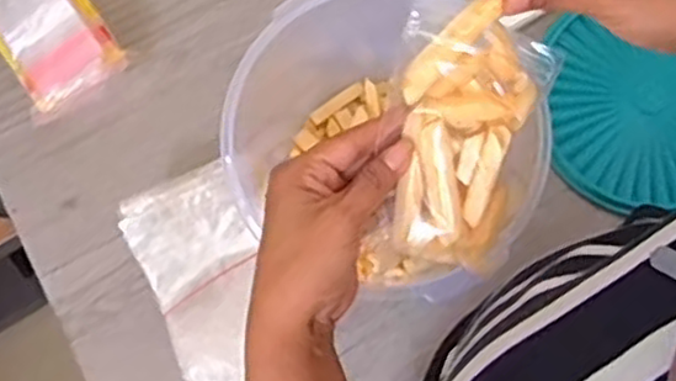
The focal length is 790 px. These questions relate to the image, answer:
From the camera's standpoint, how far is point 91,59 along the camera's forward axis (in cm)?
68.4

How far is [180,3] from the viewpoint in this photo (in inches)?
29.08

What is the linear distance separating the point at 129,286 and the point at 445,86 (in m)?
0.371

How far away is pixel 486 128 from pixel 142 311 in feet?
1.227

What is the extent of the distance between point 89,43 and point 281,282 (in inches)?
14.14

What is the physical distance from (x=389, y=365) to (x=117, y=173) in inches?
11.40

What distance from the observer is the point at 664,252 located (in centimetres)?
30.5

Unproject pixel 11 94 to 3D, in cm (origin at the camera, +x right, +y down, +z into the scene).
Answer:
(-29.1, -8.8, 73.0)

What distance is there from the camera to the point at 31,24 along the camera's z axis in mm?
686

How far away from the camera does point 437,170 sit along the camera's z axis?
0.443 meters

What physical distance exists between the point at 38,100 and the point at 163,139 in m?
0.108

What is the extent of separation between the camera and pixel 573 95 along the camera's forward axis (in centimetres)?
68.2

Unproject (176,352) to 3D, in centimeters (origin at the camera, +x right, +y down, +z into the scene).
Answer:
(-12.9, 12.8, 66.9)

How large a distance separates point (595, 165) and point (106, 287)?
0.432 m

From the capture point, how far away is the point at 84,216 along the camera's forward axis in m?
0.709

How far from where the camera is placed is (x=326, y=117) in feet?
2.267

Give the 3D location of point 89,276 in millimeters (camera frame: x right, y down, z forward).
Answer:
(-209, 71, 702)

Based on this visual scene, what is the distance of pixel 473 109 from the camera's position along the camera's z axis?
43.3 cm
